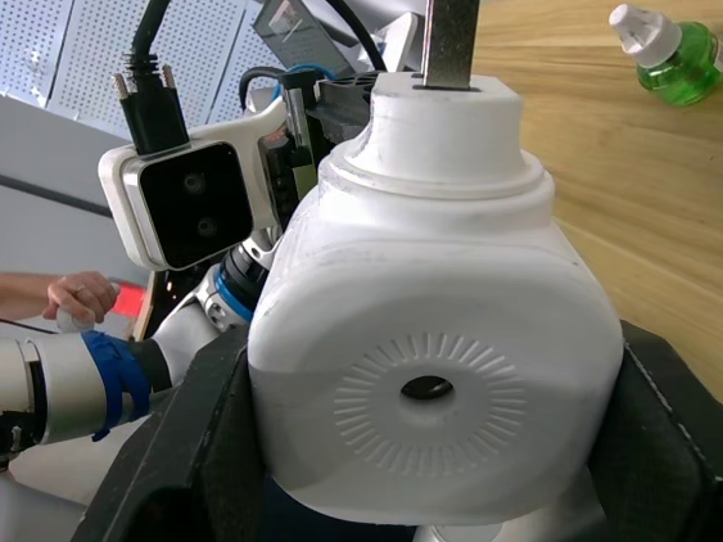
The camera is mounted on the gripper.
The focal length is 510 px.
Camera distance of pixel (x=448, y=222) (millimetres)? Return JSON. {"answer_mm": 67}
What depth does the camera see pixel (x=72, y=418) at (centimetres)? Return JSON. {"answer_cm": 29}
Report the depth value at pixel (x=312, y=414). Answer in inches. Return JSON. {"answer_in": 3}
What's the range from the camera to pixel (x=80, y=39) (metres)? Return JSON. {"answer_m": 1.02}
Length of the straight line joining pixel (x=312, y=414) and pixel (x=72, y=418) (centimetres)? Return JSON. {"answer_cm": 27}
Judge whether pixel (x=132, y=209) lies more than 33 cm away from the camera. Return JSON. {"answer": false}
